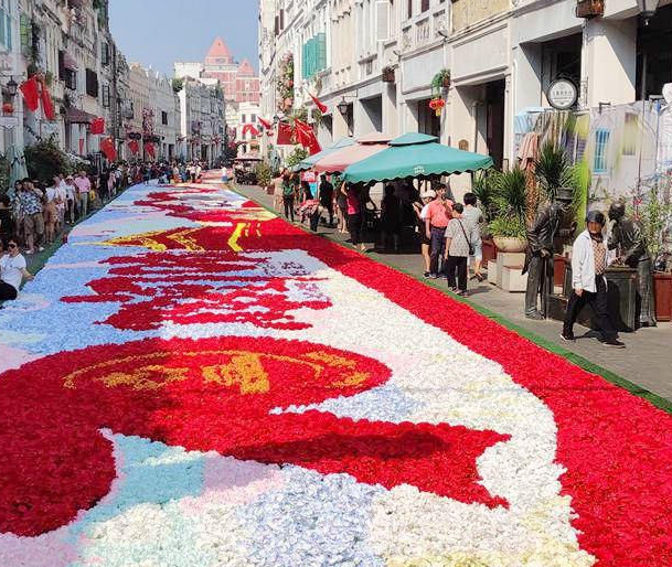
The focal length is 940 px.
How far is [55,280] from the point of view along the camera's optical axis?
16648mm

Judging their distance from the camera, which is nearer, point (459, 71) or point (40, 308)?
point (40, 308)

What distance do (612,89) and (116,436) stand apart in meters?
11.8

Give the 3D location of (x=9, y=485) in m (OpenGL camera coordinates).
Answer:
(-2.16, -1.34, -6.25)

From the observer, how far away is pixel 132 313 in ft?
42.5

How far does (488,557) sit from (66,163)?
33530mm

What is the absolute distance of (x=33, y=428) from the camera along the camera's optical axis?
7527mm

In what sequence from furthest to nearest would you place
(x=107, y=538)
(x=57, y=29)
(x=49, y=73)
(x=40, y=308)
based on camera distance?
1. (x=57, y=29)
2. (x=49, y=73)
3. (x=40, y=308)
4. (x=107, y=538)

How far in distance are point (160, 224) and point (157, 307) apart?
1597cm

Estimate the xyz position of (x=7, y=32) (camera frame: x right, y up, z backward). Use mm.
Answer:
(-12539, 9571, -35514)

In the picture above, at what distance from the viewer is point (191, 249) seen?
71.1ft

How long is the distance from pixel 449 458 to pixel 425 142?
15.0 m

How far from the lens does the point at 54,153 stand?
114 ft

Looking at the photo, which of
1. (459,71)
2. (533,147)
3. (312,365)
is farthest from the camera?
(459,71)

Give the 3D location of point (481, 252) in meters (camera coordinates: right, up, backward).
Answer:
(2.63, 0.57, -17.02)

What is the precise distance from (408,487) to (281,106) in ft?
180

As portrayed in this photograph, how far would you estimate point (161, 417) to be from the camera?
798 cm

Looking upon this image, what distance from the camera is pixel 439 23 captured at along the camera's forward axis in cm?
2632

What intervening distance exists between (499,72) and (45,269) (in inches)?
431

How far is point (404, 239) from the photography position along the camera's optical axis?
79.8ft

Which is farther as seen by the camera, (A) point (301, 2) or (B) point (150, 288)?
(A) point (301, 2)

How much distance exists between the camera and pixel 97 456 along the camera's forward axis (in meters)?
6.89
